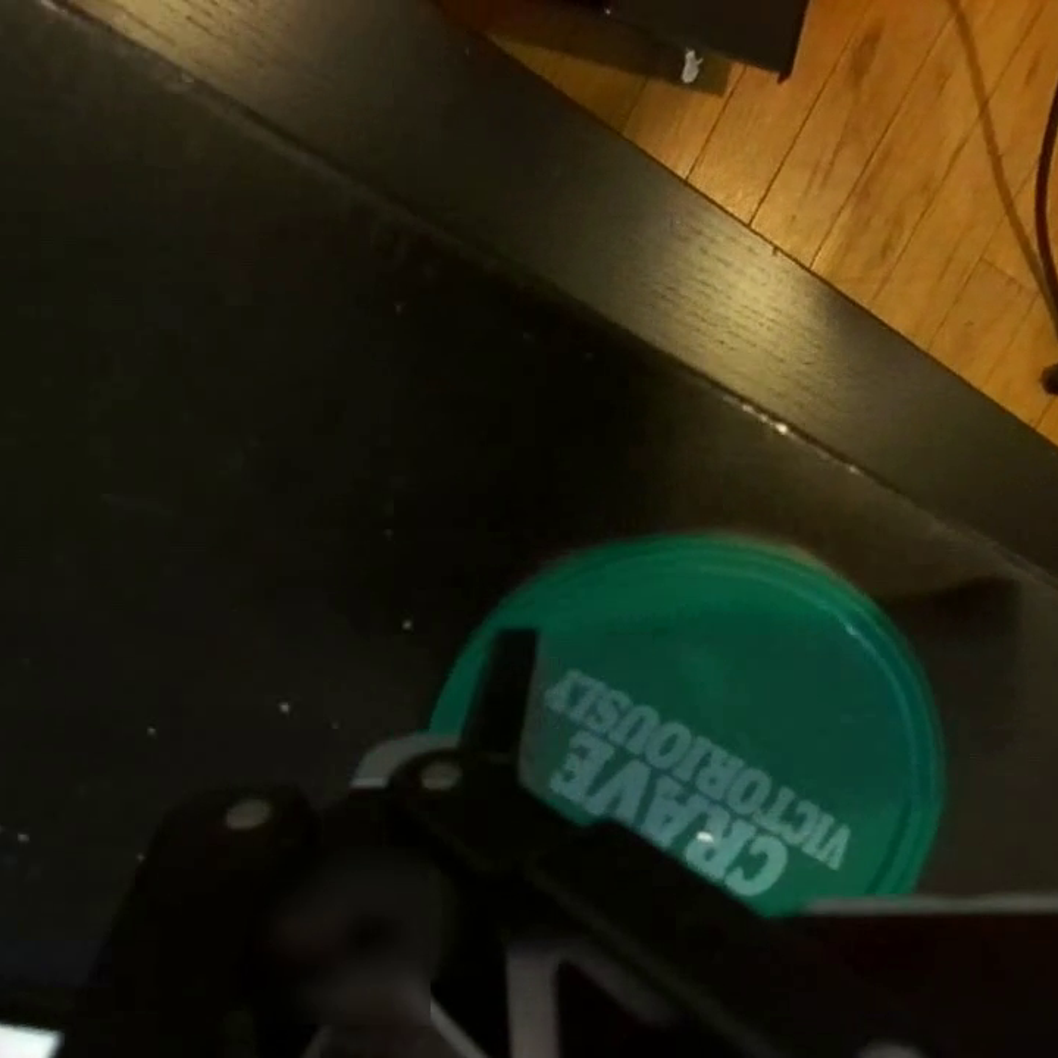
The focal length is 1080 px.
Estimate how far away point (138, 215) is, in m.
0.15
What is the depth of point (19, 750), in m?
0.17
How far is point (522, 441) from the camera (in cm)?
16.7
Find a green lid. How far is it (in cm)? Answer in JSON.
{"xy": [729, 717], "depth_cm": 17.7}
